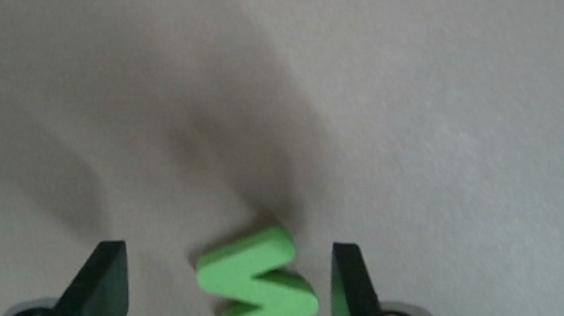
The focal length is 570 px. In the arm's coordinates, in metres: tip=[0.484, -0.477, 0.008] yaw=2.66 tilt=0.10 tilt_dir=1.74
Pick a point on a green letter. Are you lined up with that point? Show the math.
Green letter: pixel (258, 286)
Spot straight below the gripper: (227, 280)
Error right in the image: about 0.010 m
Error up in the image: about -0.002 m
Image right, in the arm's axes = (cos(yaw), sin(yaw)) = (cos(2.66), sin(2.66)) = (-0.886, 0.463)
Image up, in the arm's axes = (-sin(yaw), cos(yaw)) = (-0.463, -0.886)
Move = error right * image right + error up * image up = 0.010 * (-0.886, 0.463) + (-0.002) * (-0.463, -0.886) = (-0.008, 0.006) m
Target = tip + move = (0.484, -0.477) + (-0.008, 0.006) = (0.476, -0.471) m
Length of the move = sqrt((-0.008)^2 + 0.006^2) = 0.010 m
Lined up (within 0.02 m)? 0.010 < 0.02, so yes
